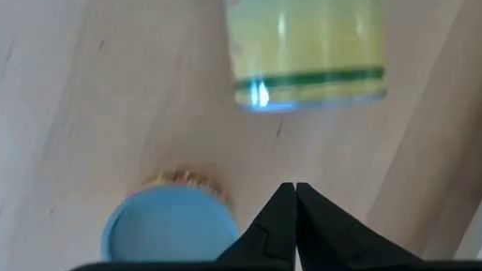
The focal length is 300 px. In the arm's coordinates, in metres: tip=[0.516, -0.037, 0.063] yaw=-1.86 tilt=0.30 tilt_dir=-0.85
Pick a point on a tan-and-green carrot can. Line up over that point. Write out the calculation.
Tan-and-green carrot can: pixel (306, 33)
Where the gripper would land: (260, 165)
Gap right in the image ≈ 0.005 m
Gap up in the image ≈ 0.058 m
Image right, in the arm's axes = (cos(yaw), sin(yaw)) = (cos(-1.86), sin(-1.86)) = (-0.285, -0.958)
Image up, in the arm's axes = (-sin(yaw), cos(yaw)) = (0.958, -0.285)
Move = gap right * image right + gap up * image up = 0.005 * (-0.285, -0.958) + 0.058 * (0.958, -0.285) = (0.054, -0.021) m
Target = tip + move = (0.516, -0.037) + (0.054, -0.021) = (0.570, -0.058) m
Length of the move = sqrt(0.054^2 + (-0.021)^2) = 0.058 m
Lined up already (within 0.02 m)? 0.058 >= 0.02, so no
